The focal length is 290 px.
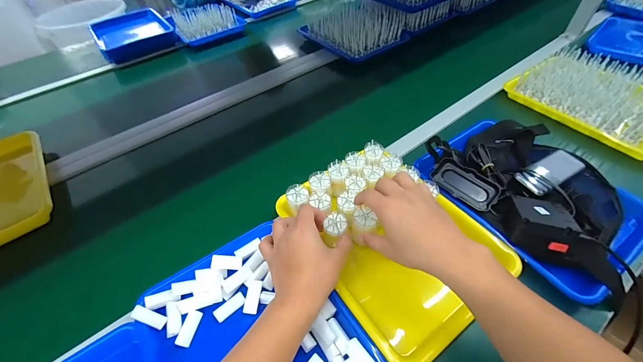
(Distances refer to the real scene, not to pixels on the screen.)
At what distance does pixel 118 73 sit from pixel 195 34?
30.7 centimetres

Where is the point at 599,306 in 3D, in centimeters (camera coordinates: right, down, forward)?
(39.1, 17.7, 41.1)

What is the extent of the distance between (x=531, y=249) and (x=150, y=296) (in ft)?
1.86

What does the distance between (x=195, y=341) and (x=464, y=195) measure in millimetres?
483

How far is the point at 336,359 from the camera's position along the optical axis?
37.9 centimetres

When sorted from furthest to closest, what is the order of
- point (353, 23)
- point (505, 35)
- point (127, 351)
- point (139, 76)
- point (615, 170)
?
point (505, 35), point (139, 76), point (353, 23), point (615, 170), point (127, 351)

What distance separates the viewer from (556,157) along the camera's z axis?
509 millimetres

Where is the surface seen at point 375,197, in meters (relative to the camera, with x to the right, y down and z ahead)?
(0.071, 0.022, 0.385)

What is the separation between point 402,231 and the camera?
342mm

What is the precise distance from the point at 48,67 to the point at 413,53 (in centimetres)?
143.6

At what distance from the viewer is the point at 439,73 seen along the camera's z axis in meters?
0.84

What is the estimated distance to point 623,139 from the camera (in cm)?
58.5

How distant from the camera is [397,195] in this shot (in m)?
0.37

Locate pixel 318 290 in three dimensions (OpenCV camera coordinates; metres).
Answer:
(-0.004, 0.132, 0.351)

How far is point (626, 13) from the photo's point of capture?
928mm

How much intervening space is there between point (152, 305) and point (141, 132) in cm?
52.8

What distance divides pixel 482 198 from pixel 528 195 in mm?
74

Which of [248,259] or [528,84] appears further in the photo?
[528,84]

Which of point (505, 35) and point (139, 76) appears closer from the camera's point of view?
point (139, 76)

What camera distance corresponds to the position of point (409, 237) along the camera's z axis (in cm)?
33.6

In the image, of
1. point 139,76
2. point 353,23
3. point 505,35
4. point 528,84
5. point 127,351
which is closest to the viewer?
point 127,351

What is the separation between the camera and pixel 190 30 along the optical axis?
3.450 ft

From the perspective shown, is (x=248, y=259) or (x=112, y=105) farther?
(x=112, y=105)
